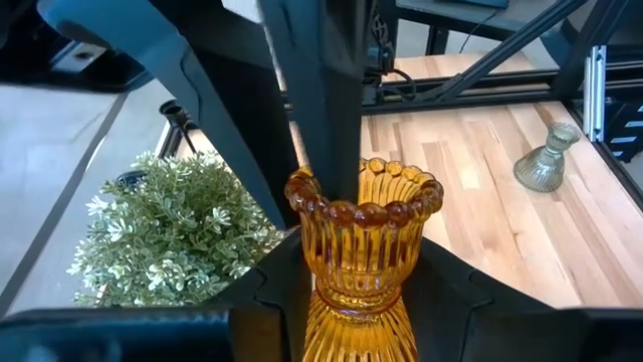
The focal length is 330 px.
1. Let me know the depth of pixel column 305, row 272. In m, please.
0.08 m
2. Let me know the depth of pixel column 264, row 123. In m, please.
0.09 m
3. Let me know the depth of pixel column 112, row 127. In m, please.
1.98 m
4. Let me know the depth of pixel column 42, row 276. In m, please.
1.39 m
5. Let me know the depth of pixel column 39, row 108. In m, please.
2.17 m
